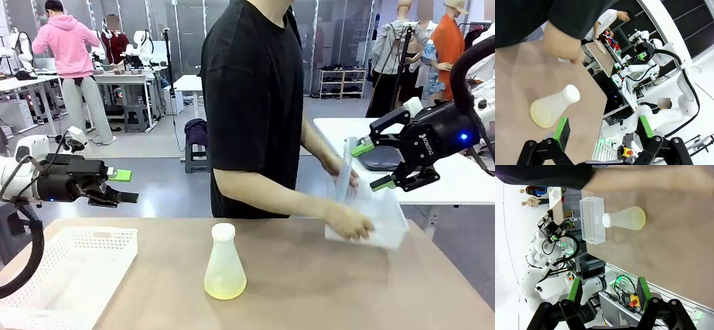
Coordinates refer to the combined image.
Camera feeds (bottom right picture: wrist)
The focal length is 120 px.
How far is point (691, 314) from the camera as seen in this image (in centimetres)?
46.9

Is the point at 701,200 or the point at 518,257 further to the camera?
the point at 518,257

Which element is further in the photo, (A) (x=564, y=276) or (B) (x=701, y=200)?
(A) (x=564, y=276)

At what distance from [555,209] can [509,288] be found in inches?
167.71

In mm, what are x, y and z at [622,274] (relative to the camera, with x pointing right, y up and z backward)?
(134, -190, -932)

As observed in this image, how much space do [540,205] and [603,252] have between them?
4386 mm

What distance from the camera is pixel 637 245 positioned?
56.1cm

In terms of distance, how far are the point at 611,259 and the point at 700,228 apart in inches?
21.39

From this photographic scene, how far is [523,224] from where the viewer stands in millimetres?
3845

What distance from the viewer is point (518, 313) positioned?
2.861 metres

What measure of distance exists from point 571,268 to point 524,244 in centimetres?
316.4

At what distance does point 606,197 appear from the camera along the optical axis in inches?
26.89

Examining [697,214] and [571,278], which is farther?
[571,278]

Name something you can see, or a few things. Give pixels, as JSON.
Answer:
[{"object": "basket", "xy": [592, 221]}]

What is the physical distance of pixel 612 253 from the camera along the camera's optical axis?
74.2 cm

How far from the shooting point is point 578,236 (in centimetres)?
194.2

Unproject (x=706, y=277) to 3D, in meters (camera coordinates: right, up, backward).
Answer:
(0.335, -0.095, -0.304)

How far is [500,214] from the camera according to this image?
316.0 cm
